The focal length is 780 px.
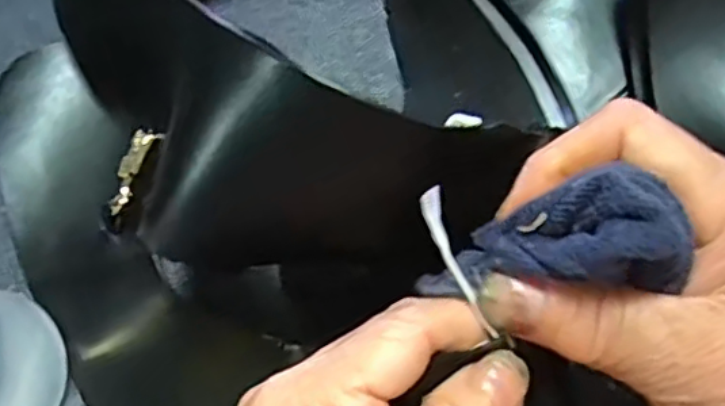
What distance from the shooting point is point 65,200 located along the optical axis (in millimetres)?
313

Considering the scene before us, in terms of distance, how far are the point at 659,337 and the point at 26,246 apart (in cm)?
24.1

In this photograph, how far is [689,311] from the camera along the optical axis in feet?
0.602

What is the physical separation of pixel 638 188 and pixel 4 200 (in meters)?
0.251

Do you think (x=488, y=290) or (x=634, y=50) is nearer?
(x=488, y=290)

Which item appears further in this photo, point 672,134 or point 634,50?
point 634,50

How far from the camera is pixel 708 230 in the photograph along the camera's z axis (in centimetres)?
18.3

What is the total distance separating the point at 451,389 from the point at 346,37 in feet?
0.605

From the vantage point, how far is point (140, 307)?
0.963ft

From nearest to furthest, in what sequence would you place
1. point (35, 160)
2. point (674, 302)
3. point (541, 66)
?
point (674, 302) → point (541, 66) → point (35, 160)

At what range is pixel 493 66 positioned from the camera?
0.977 feet

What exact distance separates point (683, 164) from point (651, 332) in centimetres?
4.1

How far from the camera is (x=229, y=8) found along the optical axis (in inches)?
13.24

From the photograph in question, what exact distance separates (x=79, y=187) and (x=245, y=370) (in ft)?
0.337

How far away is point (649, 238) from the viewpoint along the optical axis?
0.170m

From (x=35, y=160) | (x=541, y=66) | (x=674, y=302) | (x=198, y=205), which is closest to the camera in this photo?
(x=674, y=302)

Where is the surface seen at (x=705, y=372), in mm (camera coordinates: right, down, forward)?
(79, 39, 180)

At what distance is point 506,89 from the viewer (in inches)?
11.59

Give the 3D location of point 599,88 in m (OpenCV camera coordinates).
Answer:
(0.098, -0.047, 0.322)

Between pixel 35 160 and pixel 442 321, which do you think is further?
pixel 35 160

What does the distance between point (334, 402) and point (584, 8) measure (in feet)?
0.717

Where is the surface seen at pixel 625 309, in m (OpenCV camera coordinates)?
(0.062, 0.025, 0.185)

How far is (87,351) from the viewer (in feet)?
0.969
